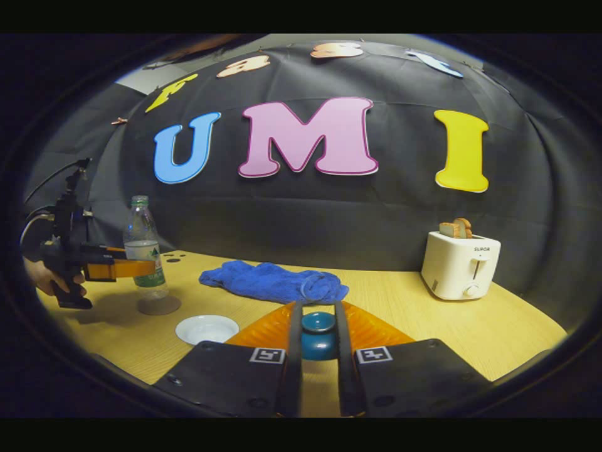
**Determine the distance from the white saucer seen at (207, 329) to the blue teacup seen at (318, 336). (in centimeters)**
Roughly 19.3 centimeters.

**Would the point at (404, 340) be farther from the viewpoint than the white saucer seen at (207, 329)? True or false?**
False.

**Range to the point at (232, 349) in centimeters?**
Roughly 6.1 centimeters.

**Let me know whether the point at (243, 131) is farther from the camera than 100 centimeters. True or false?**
False.

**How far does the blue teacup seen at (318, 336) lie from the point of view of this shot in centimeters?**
Roughly 9.8 centimeters.

